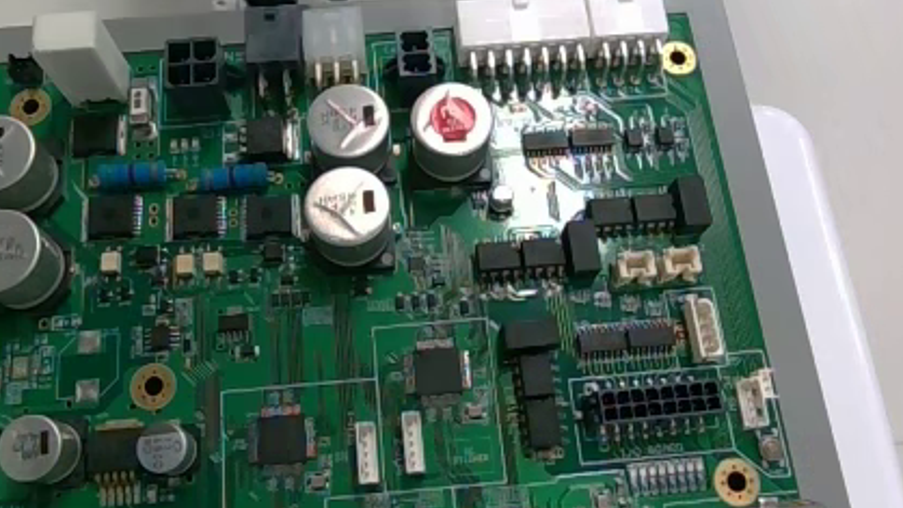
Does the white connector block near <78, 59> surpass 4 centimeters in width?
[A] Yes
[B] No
[B] No
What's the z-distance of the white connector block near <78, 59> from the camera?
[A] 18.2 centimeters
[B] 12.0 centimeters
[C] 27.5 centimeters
[A] 18.2 centimeters
